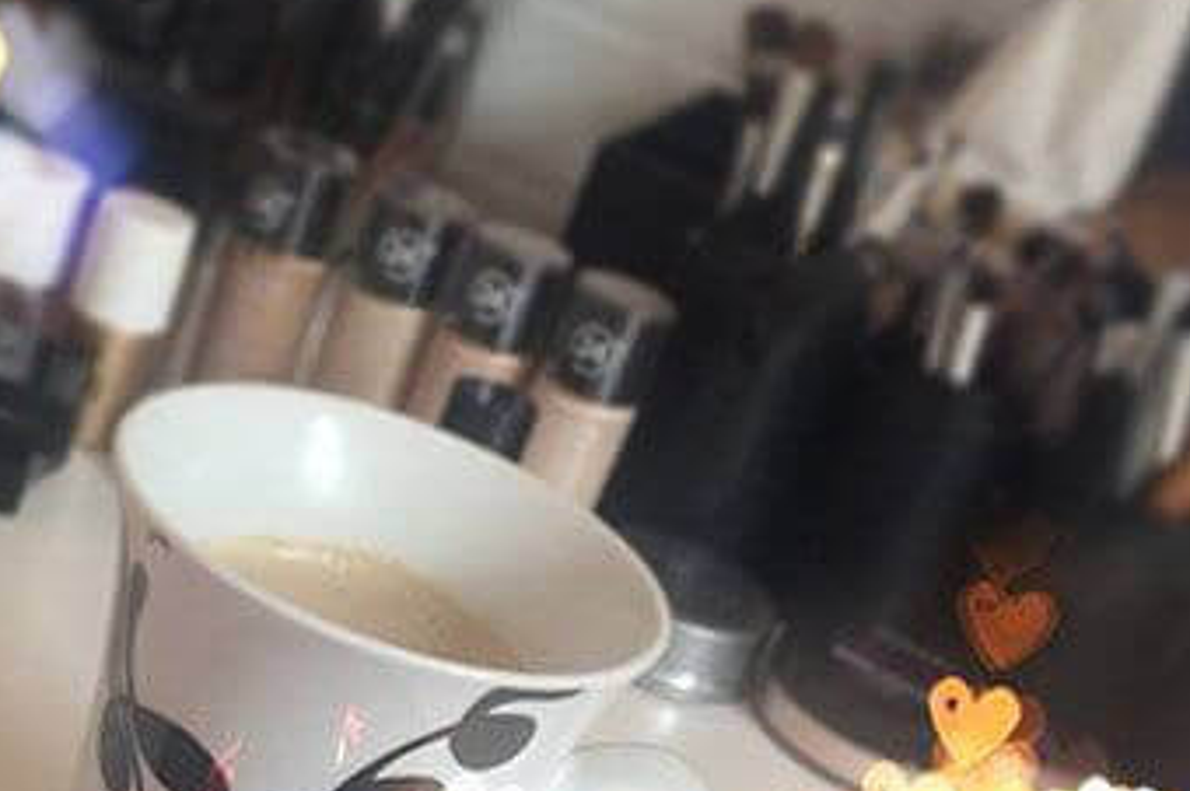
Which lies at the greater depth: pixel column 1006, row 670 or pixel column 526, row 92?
pixel column 526, row 92
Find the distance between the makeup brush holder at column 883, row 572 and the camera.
76.1 centimetres
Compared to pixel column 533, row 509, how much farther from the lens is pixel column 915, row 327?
20.0 centimetres
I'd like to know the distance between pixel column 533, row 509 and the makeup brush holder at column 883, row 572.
21.5 centimetres
